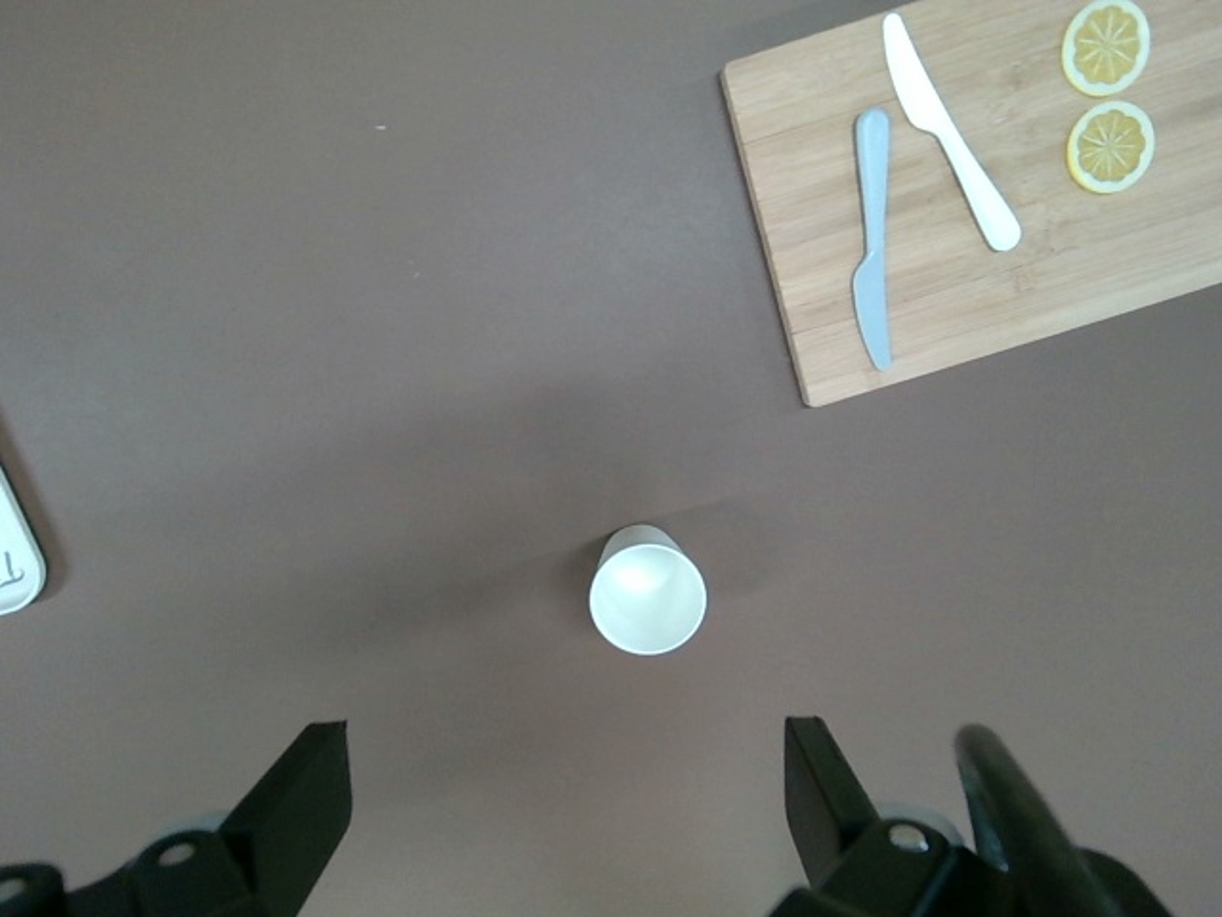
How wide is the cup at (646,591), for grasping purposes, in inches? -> 3.3
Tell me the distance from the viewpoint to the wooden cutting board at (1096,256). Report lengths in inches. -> 20.4
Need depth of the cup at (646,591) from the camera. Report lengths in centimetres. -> 54.6
